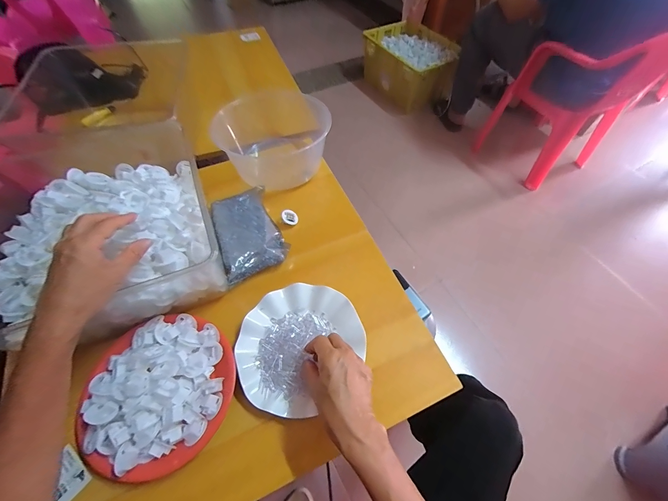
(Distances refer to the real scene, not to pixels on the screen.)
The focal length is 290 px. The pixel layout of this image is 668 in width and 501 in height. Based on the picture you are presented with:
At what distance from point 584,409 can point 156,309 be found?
1173 millimetres

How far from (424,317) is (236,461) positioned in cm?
43.4

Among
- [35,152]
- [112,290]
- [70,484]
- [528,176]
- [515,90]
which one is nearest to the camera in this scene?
[112,290]

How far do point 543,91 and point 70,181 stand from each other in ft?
4.760

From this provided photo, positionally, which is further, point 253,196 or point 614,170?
point 614,170

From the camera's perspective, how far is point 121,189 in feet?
1.482

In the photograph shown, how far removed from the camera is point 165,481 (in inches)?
13.95

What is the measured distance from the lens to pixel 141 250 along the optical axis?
35.9 cm

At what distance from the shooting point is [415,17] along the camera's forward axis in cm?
184.6

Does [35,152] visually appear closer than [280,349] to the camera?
No

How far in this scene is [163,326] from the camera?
16.27 inches

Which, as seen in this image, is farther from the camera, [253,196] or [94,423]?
[253,196]

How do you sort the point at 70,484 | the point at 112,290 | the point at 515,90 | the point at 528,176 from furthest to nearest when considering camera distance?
the point at 528,176, the point at 515,90, the point at 70,484, the point at 112,290

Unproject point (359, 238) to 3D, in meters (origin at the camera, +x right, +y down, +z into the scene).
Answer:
(0.048, -0.022, 0.536)

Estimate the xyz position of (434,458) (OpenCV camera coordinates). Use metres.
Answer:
(0.165, 0.342, 0.471)

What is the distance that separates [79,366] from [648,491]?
1274 millimetres

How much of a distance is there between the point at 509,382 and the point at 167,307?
1.053 m

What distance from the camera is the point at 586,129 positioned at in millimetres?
1405

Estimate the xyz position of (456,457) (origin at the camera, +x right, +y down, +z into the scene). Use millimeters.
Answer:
(198, 335, 462)

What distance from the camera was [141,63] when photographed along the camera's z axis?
83.4 centimetres

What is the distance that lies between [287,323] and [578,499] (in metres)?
0.973

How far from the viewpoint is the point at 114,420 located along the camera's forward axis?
0.354m

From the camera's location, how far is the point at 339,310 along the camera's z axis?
0.447 meters
